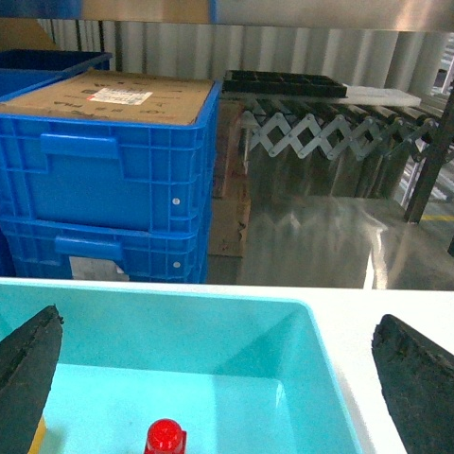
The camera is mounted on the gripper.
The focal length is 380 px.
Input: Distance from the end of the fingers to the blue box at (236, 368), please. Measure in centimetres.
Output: Looks like 30.9 cm.
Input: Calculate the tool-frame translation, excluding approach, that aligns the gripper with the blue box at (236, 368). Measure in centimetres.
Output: Go 4.4 cm right and 23.9 cm down.
